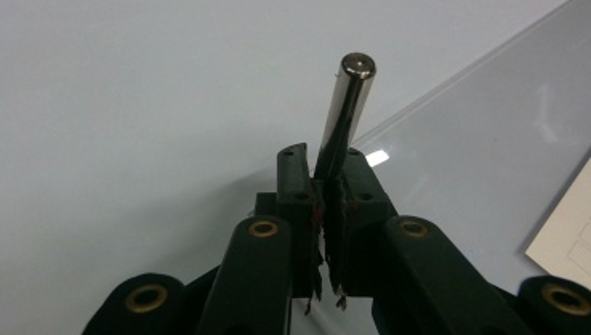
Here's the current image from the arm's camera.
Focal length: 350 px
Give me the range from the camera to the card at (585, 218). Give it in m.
Approx. 0.131m
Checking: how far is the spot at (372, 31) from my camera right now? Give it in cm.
Approx. 17.5cm
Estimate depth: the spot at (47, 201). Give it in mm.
Approx. 109mm
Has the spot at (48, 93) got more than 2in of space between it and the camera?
Yes
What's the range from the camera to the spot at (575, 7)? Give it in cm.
Approx. 21.2cm
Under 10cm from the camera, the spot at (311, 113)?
No
